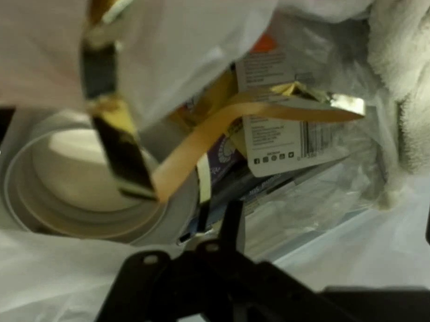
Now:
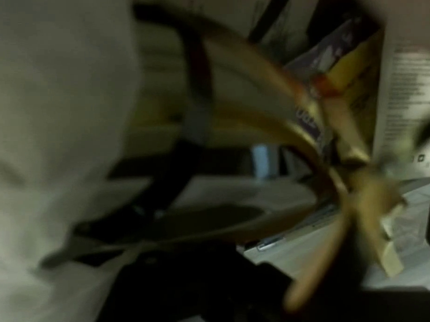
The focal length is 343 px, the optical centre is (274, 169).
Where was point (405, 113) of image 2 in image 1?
[266, 124]
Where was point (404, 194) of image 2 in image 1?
[301, 184]
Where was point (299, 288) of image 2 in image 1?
on the gripper
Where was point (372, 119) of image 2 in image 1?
[244, 131]
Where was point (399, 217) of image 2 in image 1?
[300, 202]
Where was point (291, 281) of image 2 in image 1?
on the gripper
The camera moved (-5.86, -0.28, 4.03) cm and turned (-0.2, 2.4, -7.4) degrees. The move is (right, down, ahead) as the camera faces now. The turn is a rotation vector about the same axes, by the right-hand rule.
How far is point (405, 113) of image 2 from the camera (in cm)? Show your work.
Match in image 1: (266, 124)
Lens distortion: small
With the camera's turn undone = (266, 124) rotated by (0.2, -2.4, 7.4) degrees = (258, 121)
Parallax in x = 258 − 405 = -147 px
Pixels from centre = 258 − 274 = -16 px
Depth = (focal length × move right − pixels from centre × move ahead) / parallax = (343 × (-5.86) − (-16) × 4.03) / (-147) = (-2009.98 − (-64.48)) / (-147) = -1945.5 / (-147) = 13.2 cm
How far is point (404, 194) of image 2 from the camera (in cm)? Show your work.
Match in image 1: (301, 184)
Lens distortion: small
With the camera's turn undone = (301, 184) rotated by (0.2, -2.4, 7.4) degrees = (285, 185)
Parallax in x = 285 − 404 = -119 px
Pixels from centre = 285 − 274 = 11 px
Depth = (focal length × move right − pixels from centre × move ahead) / parallax = (343 × (-5.86) − 11 × 4.03) / (-119) = (-2009.98 − 44.33) / (-119) = -2054.31 / (-119) = 17.3 cm
